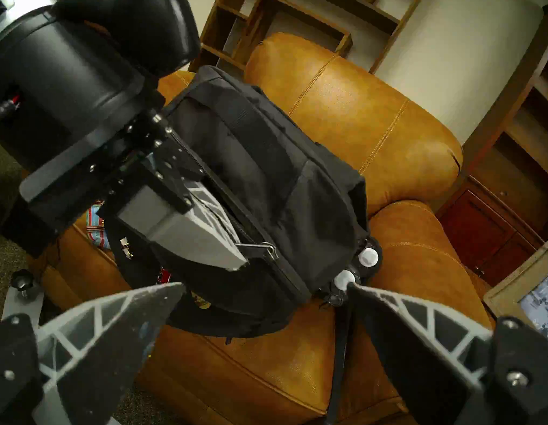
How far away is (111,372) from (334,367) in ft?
1.388

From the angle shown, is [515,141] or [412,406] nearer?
[412,406]

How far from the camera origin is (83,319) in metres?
0.069

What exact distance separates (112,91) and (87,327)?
0.089m

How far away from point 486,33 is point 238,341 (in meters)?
2.114

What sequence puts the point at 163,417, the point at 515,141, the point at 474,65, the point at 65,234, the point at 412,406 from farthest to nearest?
1. the point at 474,65
2. the point at 515,141
3. the point at 163,417
4. the point at 65,234
5. the point at 412,406

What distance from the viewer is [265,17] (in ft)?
5.274

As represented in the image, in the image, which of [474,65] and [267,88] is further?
[474,65]

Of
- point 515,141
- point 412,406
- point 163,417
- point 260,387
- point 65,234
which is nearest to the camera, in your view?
point 412,406

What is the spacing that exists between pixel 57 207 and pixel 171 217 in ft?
0.177

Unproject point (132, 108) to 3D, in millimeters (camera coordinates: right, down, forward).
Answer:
(-58, -43, 101)

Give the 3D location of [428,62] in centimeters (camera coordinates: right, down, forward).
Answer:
(97.9, -94.1, 151.2)

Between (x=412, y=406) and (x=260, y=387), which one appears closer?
(x=412, y=406)

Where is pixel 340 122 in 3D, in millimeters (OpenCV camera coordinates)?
(206, -277, 798)

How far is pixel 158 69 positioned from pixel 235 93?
112mm

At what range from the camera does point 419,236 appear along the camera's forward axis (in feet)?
2.000

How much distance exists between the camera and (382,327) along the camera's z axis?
8.6 centimetres

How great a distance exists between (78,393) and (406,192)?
35.94 inches

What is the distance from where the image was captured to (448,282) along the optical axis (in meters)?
0.457

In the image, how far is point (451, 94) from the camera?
153.3 cm

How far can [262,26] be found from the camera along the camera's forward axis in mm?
1638

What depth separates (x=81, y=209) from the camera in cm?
9.2

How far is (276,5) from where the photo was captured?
5.128ft
